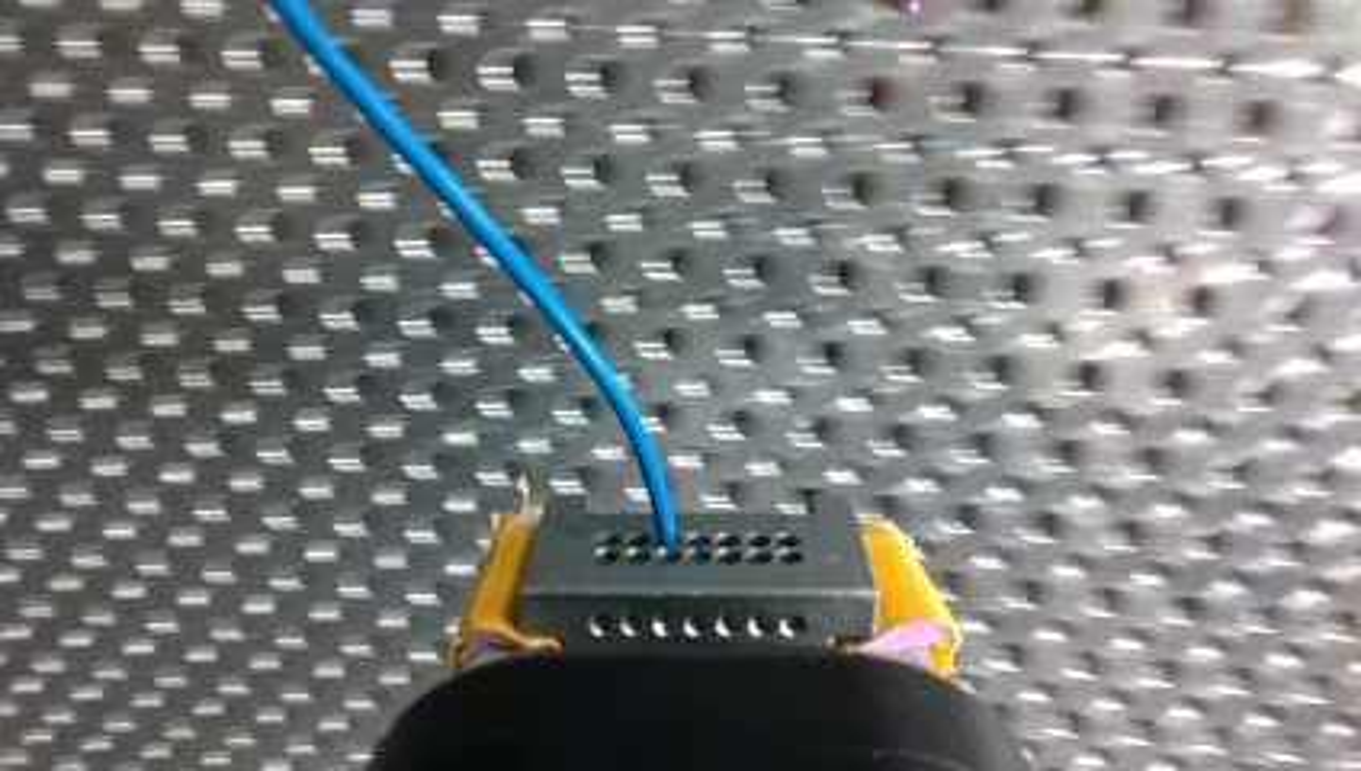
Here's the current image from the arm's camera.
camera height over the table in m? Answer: 0.225 m
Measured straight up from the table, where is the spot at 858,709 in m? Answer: 0.160 m
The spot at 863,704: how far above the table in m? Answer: 0.159 m
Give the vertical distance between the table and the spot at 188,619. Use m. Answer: 0.000 m
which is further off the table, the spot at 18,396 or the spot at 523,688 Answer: The spot at 523,688
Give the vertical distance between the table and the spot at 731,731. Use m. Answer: 0.164 m
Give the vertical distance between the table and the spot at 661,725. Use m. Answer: 0.164 m
